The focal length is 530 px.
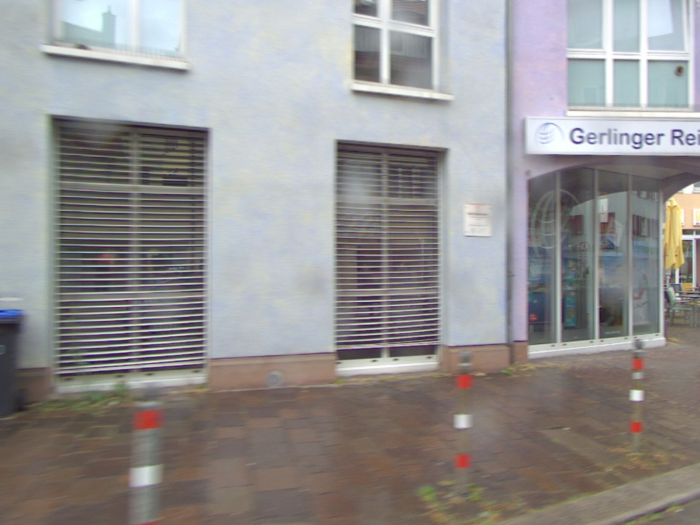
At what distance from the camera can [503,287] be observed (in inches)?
281

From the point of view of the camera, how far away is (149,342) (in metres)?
5.99

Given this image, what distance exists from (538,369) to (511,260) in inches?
72.5

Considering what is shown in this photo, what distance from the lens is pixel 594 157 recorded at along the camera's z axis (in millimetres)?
7363

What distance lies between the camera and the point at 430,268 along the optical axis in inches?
277

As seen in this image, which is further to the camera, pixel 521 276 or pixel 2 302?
pixel 521 276

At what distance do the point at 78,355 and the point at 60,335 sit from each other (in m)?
0.43

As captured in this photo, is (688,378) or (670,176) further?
(670,176)

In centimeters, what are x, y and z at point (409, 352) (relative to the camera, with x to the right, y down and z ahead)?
(79, 115, 699)

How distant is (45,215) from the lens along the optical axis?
565 centimetres

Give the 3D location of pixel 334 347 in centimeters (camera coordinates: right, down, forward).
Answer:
(-20, 106, 686)

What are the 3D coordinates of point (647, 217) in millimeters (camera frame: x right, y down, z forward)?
(5886, -858, 10207)

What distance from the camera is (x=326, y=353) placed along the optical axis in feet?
20.8

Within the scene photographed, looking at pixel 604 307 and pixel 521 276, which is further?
pixel 604 307

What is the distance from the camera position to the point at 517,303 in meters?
7.38

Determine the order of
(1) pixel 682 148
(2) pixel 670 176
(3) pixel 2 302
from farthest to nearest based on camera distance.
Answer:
(2) pixel 670 176 → (1) pixel 682 148 → (3) pixel 2 302

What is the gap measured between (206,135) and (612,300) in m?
8.83

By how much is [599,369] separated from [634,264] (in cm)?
360

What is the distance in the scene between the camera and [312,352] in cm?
623

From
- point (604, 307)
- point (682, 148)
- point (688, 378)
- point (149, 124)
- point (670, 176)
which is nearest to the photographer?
point (149, 124)

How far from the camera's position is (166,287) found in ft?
19.7

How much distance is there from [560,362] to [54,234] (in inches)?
254

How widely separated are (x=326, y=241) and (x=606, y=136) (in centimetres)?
420
